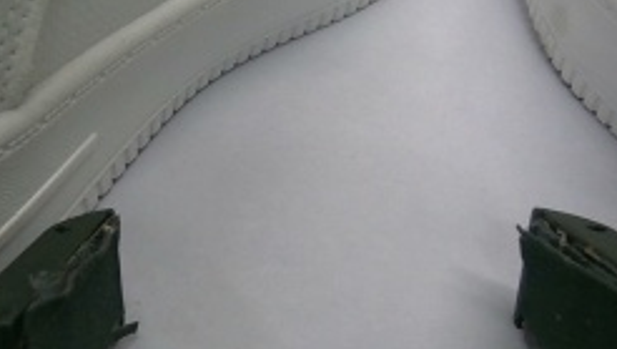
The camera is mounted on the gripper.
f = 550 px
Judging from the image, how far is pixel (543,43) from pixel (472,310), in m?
Roughly 0.093 m
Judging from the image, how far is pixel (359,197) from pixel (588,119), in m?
Roughly 0.067 m
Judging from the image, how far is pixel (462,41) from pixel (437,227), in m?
Roughly 0.070 m
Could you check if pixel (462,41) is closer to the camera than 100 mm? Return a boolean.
False
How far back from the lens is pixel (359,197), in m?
Roughly 0.125 m
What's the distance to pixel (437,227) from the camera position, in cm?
Roughly 12.1 cm
